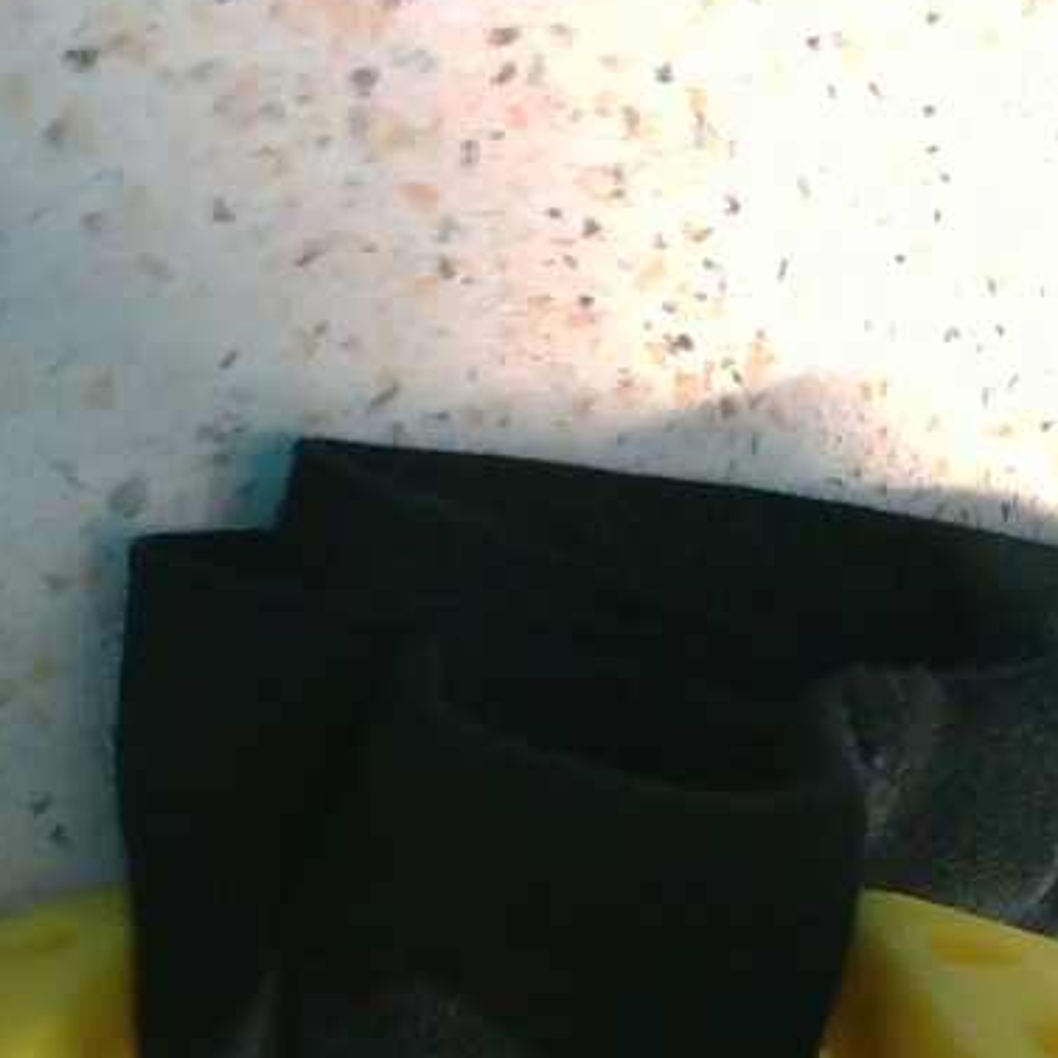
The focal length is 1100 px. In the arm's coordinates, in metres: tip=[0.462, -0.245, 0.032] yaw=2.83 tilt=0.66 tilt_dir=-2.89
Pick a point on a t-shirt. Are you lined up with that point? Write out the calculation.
T-shirt: at (568, 798)
Where the gripper would land, going straight down: (497, 944)
Error right in the image ≈ -0.004 m
Error up in the image ≈ 0.019 m
Image right, in the arm's axes = (cos(yaw), sin(yaw)) = (cos(2.83), sin(2.83)) = (-0.952, 0.307)
Image up, in the arm's axes = (-sin(yaw), cos(yaw)) = (-0.307, -0.952)
Move = error right × image right + error up × image up = -0.004 × (-0.952, 0.307) + 0.019 × (-0.307, -0.952) = (-0.002, -0.019) m
Target = tip + move = (0.462, -0.245) + (-0.002, -0.019) = (0.460, -0.264) m
Distance to move = √((-0.002)² + (-0.019)²) = 0.019 m
Lined up (within 0.02 m)? 0.019 < 0.02, so yes
